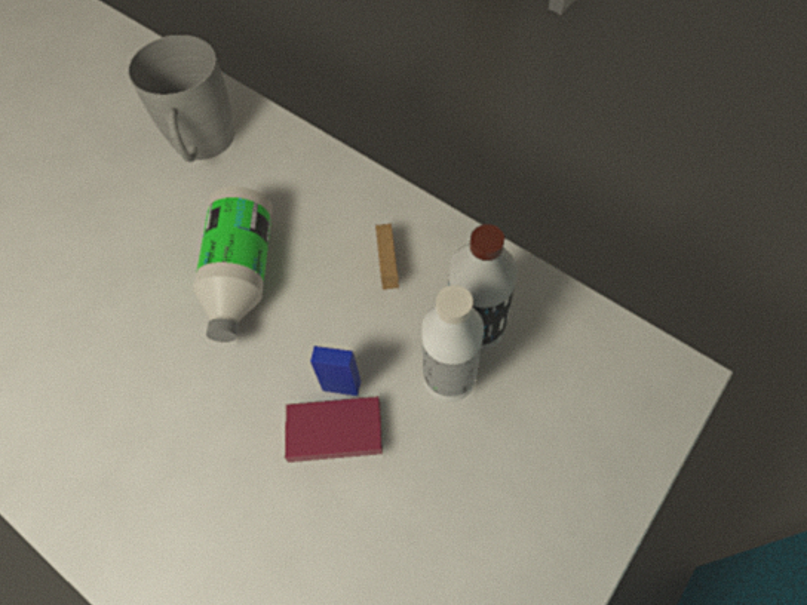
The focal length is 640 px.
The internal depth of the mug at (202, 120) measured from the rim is 11.3 cm.
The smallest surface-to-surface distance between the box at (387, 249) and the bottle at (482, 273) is 6.5 cm.
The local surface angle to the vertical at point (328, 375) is 0°.
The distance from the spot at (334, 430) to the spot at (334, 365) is 7.3 cm.
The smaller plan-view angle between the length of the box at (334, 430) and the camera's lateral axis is 4°.
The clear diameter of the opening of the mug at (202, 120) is 9.5 cm.
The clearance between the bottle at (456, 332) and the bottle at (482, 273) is 0.8 cm.
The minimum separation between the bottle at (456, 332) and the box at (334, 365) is 6.5 cm.
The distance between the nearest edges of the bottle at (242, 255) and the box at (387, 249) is 11.8 cm.
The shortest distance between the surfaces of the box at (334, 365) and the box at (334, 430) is 0.8 cm.
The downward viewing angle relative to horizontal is 61°.
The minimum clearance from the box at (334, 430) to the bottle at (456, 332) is 4.9 cm.
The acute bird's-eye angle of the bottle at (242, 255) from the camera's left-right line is 90°.
